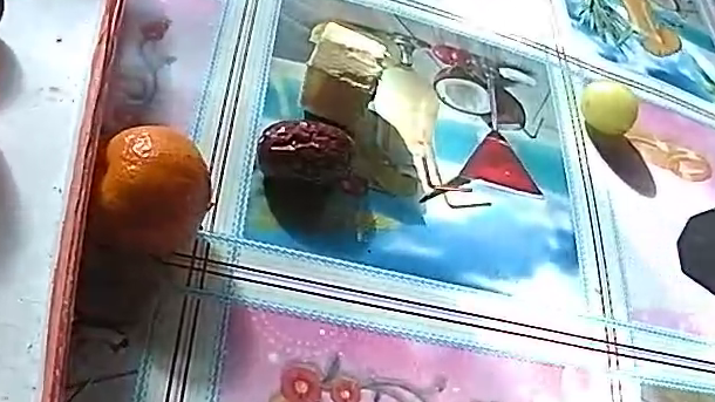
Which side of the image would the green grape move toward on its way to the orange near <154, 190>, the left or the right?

left

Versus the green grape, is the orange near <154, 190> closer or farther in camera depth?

closer

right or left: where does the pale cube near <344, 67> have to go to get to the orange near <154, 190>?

left

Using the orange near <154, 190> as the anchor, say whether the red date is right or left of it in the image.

right

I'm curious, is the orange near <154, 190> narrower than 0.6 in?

Nope

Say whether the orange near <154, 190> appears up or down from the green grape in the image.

down

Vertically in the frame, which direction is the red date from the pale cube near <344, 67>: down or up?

down

